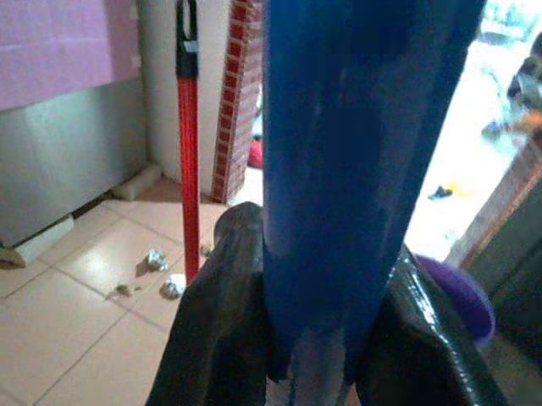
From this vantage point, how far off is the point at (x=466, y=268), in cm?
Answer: 108.0 cm from the camera.
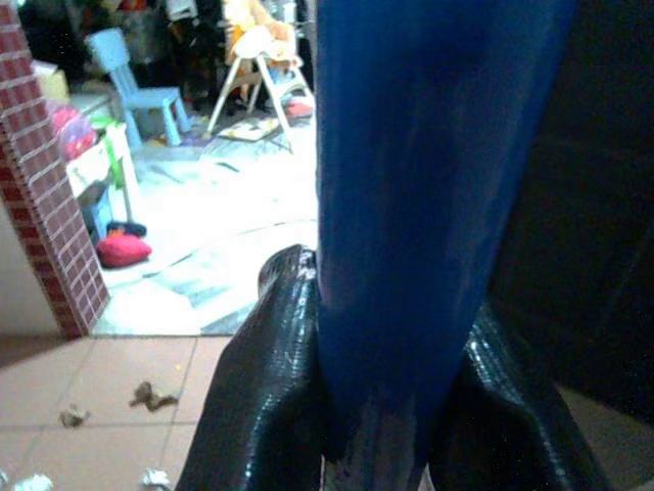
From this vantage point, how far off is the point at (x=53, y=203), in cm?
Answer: 99.2 cm from the camera.
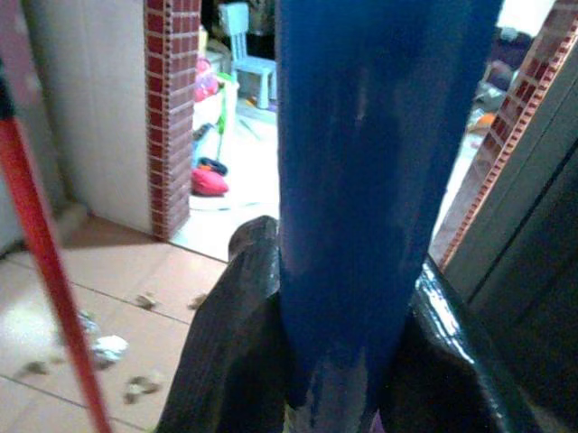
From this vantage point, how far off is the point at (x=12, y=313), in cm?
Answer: 92.7 cm from the camera.
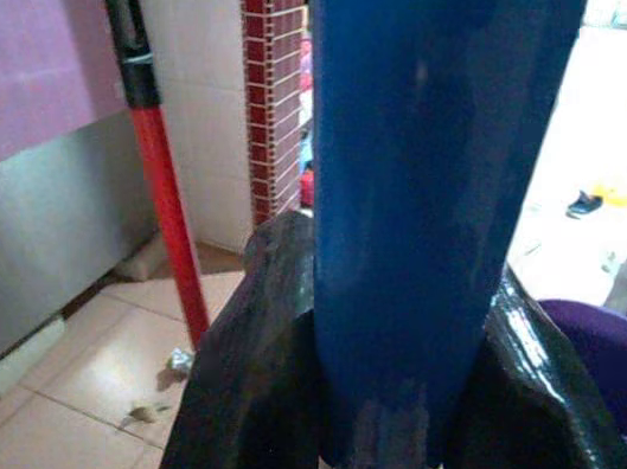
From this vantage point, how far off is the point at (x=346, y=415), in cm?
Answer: 6.5 cm from the camera.
